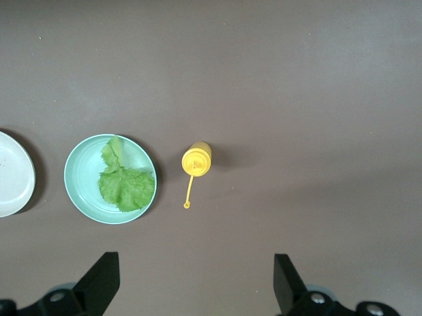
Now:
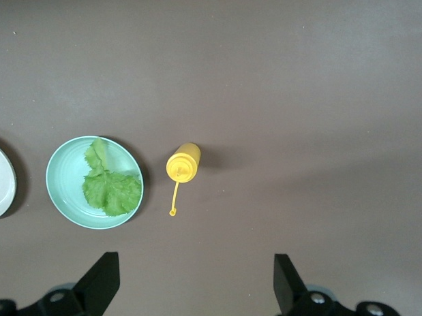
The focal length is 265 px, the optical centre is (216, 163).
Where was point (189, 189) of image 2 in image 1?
[199, 186]
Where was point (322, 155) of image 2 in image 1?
[327, 154]
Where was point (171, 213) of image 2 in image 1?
[185, 206]
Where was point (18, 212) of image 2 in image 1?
[35, 207]
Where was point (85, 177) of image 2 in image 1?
[101, 174]
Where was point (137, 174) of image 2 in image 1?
[150, 171]
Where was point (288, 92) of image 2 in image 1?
[294, 95]
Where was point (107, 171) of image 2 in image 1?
[122, 168]
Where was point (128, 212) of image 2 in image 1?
[141, 208]
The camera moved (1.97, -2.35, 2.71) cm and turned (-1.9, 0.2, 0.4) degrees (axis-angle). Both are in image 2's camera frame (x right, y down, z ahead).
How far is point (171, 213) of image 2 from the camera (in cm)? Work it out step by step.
Same point in image 1: (185, 206)
Lens distortion: small
Without the rotation = (185, 206) rotated by (1.9, -0.2, -0.4) degrees = (184, 197)
Parallax in y = 197 - 213 = -16 px
Pixels from centre = 197 - 163 = 34 px
Depth = (focal length * move down - pixels from centre * move ahead) / parallax = (265 * (-2.35) - 34 * 2.71) / (-16) = (-622.75 - 92.14) / (-16) = -714.89 / (-16) = 44.7 cm
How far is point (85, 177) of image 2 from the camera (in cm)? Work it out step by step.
Same point in image 1: (101, 174)
Lens distortion: small
Without the rotation = (101, 174) rotated by (1.9, -0.2, -0.4) degrees = (100, 166)
Parallax in x = 100 - 85 = 15 px
Pixels from centre = 100 - 216 = -116 px
Depth = (focal length * move right - pixels from centre * move ahead) / parallax = (265 * 1.97 - (-116) * 2.71) / 15 = (522.05 - (-314.36)) / 15 = 836.41 / 15 = 55.8 cm
